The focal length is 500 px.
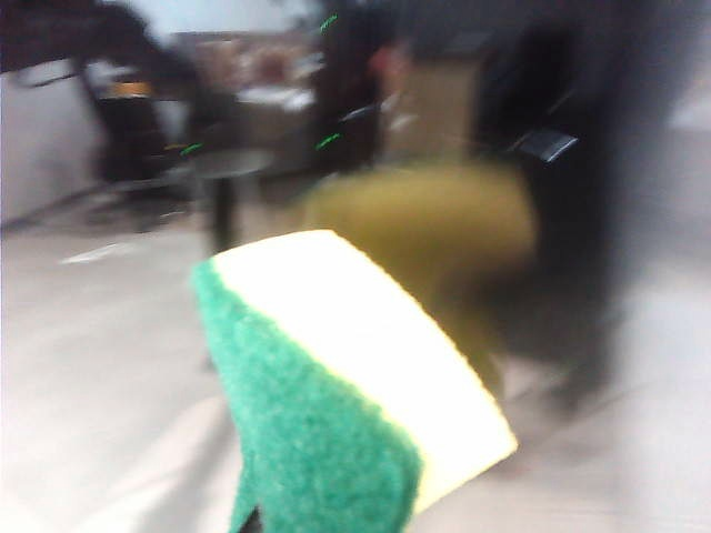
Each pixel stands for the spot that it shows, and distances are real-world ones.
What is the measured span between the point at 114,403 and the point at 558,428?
2.491 feet

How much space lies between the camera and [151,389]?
927 millimetres

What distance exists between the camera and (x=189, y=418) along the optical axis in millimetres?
862

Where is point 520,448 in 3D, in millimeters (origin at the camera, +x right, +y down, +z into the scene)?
(247, 285, 790)

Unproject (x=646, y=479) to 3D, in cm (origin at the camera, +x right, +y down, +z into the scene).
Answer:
(41.6, 31.4, 74.2)

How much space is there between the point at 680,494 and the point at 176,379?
84.0 cm

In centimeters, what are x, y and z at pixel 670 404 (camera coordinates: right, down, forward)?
(53.4, 24.2, 87.8)

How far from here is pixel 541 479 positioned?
2.442ft

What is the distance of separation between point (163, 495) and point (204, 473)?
2.45 inches

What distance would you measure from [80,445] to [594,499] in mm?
785

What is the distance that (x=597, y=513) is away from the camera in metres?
0.70

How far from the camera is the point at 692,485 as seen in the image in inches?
28.53

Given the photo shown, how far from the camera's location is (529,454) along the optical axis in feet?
2.56

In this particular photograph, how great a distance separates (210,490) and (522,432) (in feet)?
1.60

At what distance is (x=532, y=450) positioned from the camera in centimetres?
78.7

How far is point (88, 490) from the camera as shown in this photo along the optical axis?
73.3 cm

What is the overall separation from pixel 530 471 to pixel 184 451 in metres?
0.53

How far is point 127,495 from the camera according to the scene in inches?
28.60
